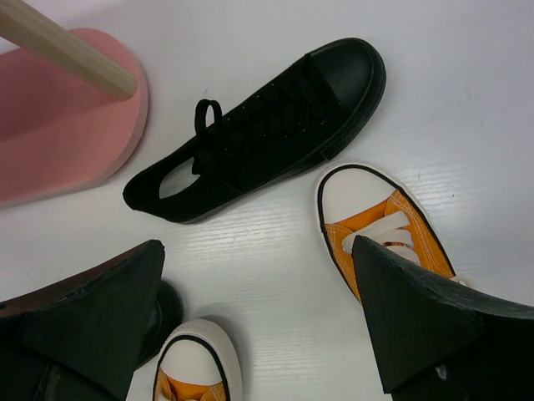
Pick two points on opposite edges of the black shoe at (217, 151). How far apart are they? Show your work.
Actual size: about 24.4 cm
Edge pixels: (123, 195), (385, 74)
Size in pixels = sqrt((385 - 123)^2 + (195 - 74)^2) = 289 px
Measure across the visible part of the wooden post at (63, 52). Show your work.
Actual size: about 2.6 cm
Edge pixels: (57, 64), (73, 36)
Size in pixels = sqrt((73 - 57)^2 + (64 - 36)^2) = 32 px
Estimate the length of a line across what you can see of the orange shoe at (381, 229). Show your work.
Actual size: about 8.3 cm
Edge pixels: (330, 256), (422, 209)
Size in pixels = sqrt((422 - 330)^2 + (256 - 209)^2) = 103 px
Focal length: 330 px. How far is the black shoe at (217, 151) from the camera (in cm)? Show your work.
Depth = focal length * actual size / size in pixels = 330 * 24.4 / 289 = 27.9 cm
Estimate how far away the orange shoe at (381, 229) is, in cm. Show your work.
Depth = focal length * actual size / size in pixels = 330 * 8.3 / 103 = 26.6 cm
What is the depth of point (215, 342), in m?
0.292
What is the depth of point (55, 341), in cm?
7.4
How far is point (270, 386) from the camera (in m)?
0.311
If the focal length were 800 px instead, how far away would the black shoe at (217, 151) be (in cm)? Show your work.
Depth = focal length * actual size / size in pixels = 800 * 24.4 / 289 = 67.5 cm
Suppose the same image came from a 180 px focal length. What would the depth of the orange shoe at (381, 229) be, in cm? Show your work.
Depth = focal length * actual size / size in pixels = 180 * 8.3 / 103 = 14.5 cm
